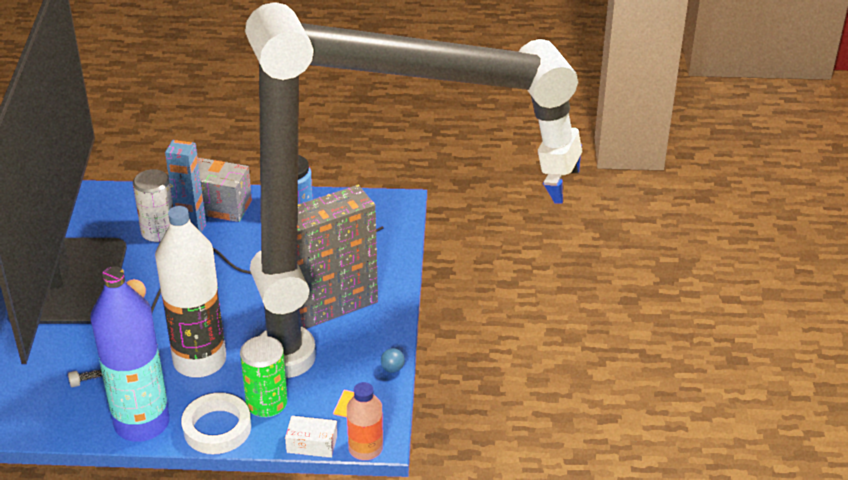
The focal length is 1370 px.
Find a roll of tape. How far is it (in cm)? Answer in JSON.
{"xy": [221, 440], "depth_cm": 211.0}
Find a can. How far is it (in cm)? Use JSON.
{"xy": [153, 203], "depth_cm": 244.4}
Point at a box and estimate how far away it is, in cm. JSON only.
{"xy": [311, 436], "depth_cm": 210.1}
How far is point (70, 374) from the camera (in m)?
2.22
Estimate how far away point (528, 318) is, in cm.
334.1
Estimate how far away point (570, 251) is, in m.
3.53
